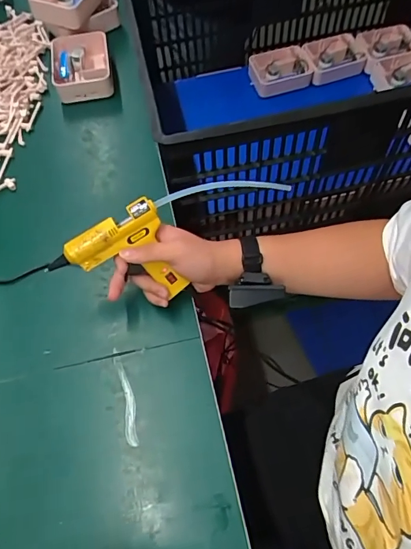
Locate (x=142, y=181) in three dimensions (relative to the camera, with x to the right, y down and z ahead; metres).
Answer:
(-0.101, -0.149, 0.689)

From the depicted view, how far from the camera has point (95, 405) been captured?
55.7cm

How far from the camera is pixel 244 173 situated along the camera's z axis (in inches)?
27.83

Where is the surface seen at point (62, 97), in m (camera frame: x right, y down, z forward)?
(-0.247, -0.305, 0.738)

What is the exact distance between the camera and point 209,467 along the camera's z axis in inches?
19.18

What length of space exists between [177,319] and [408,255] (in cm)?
28.6

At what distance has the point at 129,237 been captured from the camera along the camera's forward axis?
50.9cm

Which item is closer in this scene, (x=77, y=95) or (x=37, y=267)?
(x=37, y=267)

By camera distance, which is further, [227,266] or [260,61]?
[260,61]

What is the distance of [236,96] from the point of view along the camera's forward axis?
40.45 inches

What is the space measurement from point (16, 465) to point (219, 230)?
53.1 cm

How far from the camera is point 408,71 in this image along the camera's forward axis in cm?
94.0

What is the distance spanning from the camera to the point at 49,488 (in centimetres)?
52.0

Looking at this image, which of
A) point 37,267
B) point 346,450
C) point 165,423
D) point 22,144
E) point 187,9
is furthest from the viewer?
point 187,9

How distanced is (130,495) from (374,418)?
0.28 meters

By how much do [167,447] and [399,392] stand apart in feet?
0.90

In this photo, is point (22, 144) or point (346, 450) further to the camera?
point (22, 144)

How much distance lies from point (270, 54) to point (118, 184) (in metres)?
0.55

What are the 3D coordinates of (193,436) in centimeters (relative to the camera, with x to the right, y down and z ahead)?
(-1.5, 19.0, 50.5)

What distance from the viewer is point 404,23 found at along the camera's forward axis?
102.5cm

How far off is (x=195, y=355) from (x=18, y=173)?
414 millimetres

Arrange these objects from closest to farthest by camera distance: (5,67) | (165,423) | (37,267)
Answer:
(165,423) → (37,267) → (5,67)

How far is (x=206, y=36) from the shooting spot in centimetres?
95.5
